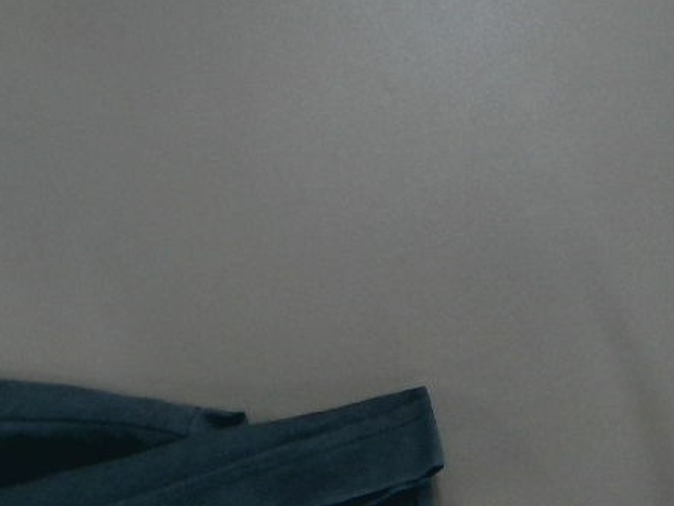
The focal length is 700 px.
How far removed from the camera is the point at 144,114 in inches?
11.07

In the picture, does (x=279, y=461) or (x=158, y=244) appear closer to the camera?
(x=279, y=461)

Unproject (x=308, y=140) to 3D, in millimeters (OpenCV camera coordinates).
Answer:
(-11, -44, 271)

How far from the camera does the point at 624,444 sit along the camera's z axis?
9.51 inches

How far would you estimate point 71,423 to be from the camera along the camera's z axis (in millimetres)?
262

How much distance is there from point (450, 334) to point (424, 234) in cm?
3.8

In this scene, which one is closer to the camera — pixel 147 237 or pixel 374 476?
pixel 374 476

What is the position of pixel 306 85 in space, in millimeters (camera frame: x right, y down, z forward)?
(-12, -66, 274)

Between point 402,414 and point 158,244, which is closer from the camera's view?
point 402,414

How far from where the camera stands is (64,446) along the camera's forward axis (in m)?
0.262

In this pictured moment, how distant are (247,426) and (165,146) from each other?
11.3cm

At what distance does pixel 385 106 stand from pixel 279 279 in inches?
3.07

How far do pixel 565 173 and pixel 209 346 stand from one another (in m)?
0.147

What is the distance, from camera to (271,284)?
26.5 centimetres

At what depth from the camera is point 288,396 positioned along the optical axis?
25.9cm

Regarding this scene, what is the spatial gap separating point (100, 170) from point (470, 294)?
153 mm

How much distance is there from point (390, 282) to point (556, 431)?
0.252ft

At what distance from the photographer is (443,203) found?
0.855ft

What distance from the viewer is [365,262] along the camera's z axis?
26.2 cm

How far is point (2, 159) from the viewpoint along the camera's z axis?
11.28 inches

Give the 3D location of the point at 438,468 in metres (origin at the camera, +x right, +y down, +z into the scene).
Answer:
(0.035, 0.075, 0.248)
